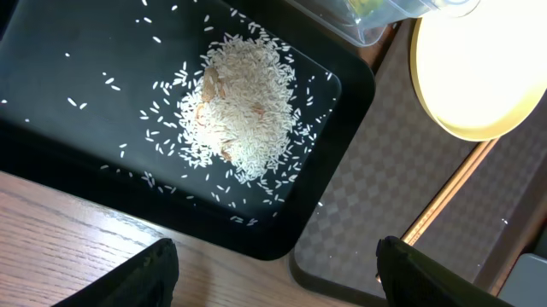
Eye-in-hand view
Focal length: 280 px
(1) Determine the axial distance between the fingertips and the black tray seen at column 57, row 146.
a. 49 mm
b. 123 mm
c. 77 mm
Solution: b
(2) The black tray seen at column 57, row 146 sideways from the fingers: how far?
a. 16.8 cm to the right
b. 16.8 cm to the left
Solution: b
